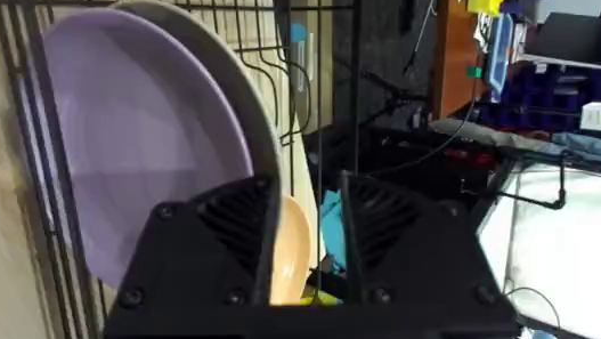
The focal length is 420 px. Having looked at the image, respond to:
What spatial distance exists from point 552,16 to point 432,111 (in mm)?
2117

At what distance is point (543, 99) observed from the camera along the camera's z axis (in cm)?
445.8

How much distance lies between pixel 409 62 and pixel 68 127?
14.556 feet

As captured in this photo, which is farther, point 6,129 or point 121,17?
point 6,129

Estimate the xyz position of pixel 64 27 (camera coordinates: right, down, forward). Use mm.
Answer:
(-125, -75, 219)

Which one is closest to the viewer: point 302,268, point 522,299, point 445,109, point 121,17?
point 121,17

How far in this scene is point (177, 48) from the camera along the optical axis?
0.204 metres

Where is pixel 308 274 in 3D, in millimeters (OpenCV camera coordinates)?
(8, 111, 447)

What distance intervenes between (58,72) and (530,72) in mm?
5173

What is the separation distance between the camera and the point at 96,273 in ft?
0.894

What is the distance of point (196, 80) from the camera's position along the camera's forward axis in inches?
8.26

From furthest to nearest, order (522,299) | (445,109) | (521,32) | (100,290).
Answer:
(522,299)
(521,32)
(445,109)
(100,290)

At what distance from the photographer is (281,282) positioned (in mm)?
432

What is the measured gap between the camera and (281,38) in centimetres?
44.7

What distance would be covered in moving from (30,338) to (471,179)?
8.800ft

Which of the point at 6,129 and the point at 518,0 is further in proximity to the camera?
the point at 518,0

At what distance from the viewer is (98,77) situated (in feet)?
0.775

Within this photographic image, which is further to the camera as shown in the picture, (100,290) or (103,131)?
(100,290)

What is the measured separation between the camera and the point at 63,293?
315 millimetres

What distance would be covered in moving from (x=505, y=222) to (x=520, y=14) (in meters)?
1.328

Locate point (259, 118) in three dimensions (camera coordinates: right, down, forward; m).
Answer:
(-0.020, -0.025, 0.202)

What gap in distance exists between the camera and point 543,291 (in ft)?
10.067

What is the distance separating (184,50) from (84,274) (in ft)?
0.448
